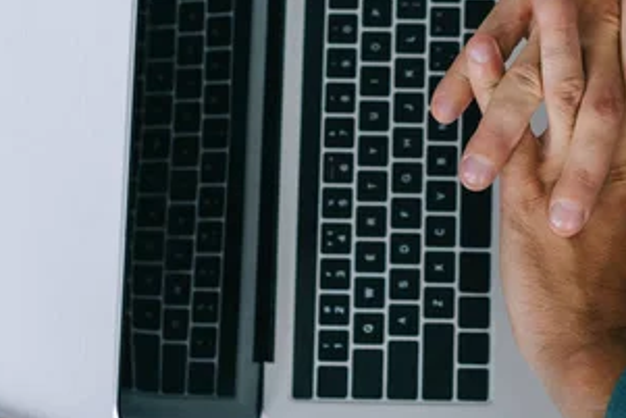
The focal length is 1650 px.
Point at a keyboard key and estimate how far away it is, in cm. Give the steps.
Pixel: (437, 362)
Opposite edges: (437, 323), (437, 400)
Apparent size = 400 − 323 = 77 px
Physical size ≈ 4.1 cm
Depth = focal length × physical size ÷ apparent size = 1650 × 4.1 ÷ 77 = 87.9 cm
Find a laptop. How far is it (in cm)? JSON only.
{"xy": [304, 140], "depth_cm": 89.7}
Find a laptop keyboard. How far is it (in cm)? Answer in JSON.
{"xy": [389, 152], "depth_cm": 89.8}
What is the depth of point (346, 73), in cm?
90.2
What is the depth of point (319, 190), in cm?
89.6
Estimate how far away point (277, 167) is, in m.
0.898
